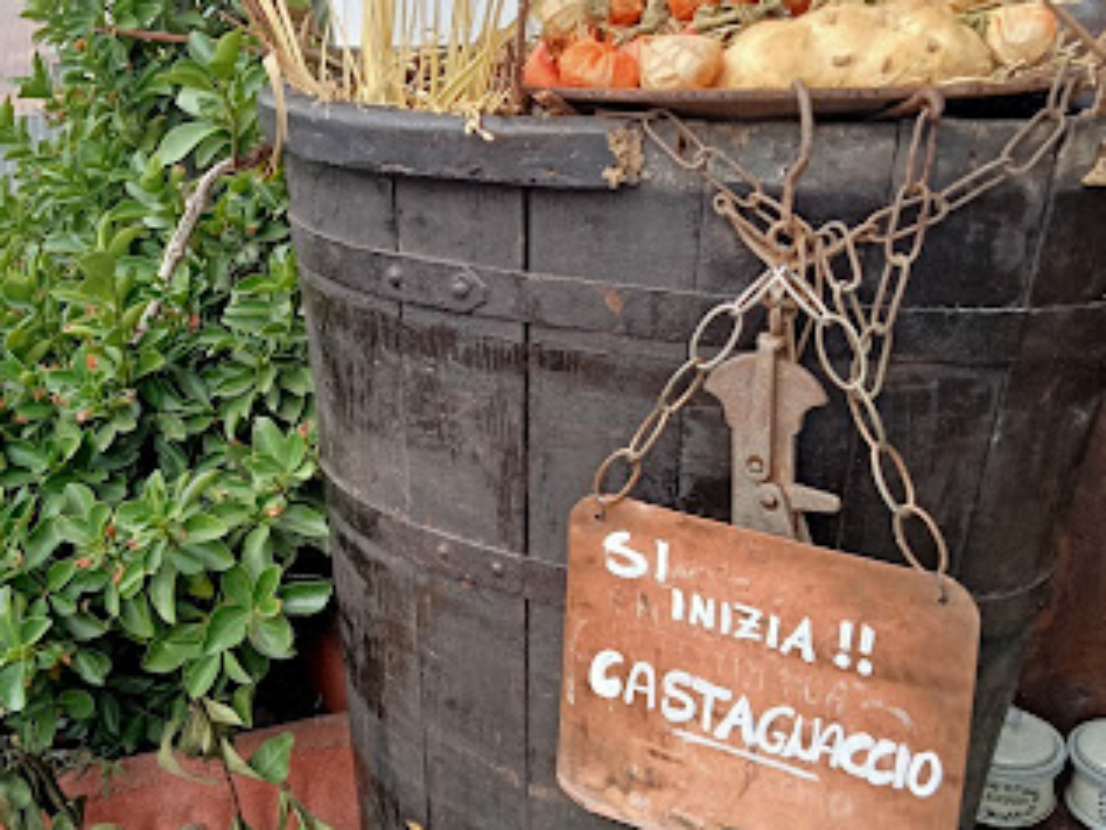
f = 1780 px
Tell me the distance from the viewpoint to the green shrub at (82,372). Somewhere near 150 cm.
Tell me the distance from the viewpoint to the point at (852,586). Somewhere near 92 cm.
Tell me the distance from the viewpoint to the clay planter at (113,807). Somewhere near 153 cm.
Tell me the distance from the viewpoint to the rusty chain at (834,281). Somewhere near 92 cm.
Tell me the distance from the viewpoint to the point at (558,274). Somewhere near 98 cm.
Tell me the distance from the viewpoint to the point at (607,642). Somewhere near 100 cm.
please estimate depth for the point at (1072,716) Approximately 177 cm.
